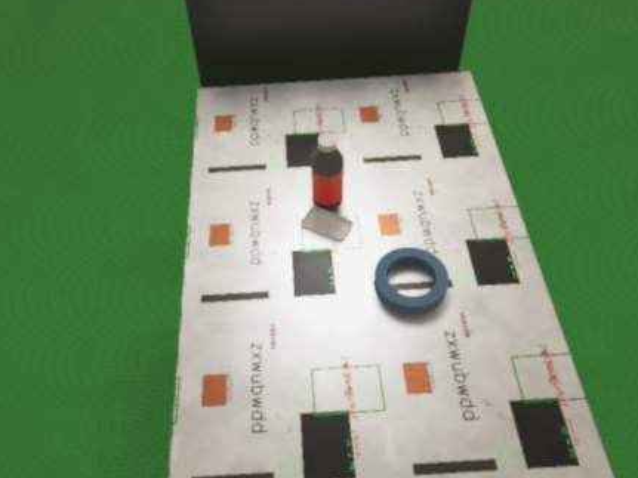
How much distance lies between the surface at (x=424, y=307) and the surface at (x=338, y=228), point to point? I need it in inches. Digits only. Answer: 8.4
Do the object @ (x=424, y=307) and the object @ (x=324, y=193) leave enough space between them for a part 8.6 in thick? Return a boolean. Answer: False
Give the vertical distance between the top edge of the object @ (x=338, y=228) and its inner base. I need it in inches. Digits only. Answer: 0.3
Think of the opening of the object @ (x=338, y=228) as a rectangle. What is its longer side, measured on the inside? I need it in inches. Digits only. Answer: 3.1
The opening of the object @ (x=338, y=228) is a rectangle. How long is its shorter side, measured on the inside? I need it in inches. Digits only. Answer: 1.7
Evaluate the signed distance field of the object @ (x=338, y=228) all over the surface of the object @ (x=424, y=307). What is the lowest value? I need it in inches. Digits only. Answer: 3.0
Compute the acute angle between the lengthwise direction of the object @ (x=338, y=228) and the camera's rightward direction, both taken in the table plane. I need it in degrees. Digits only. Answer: 28
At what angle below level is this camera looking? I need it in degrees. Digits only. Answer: 51
